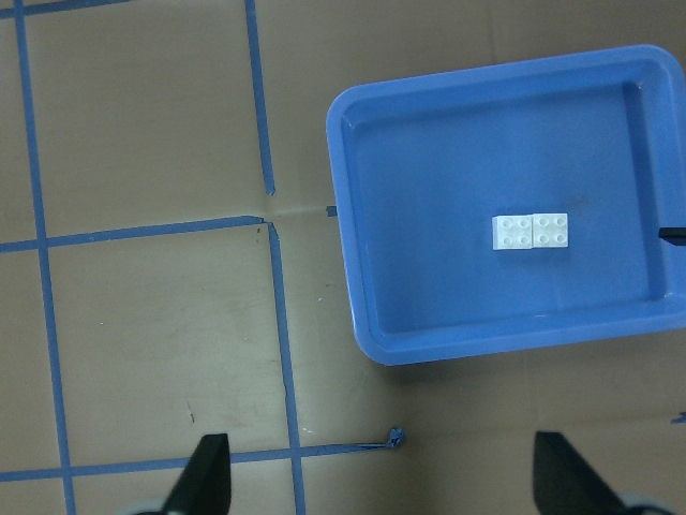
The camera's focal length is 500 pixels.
How far away from the viewer does the surface at 569,472 sit, in millimeters?

122 mm

Let me know the depth of the surface at 430,143. Use millimeters.

496 mm

Looking at this photo, what's the depth of the surface at 461,153, in millimeters?

495 mm

How far is the surface at 461,153 to the surface at 220,373, in millimeters?

329 mm

Please tell me the depth of the surface at 220,373 as seen from the camera. Use millimeters.

508 mm

Give me the range from the camera to the surface at 550,138. Use millimeters.

491 mm

Distance of the surface at 77,444 from the lens, in millimeters?

515 mm

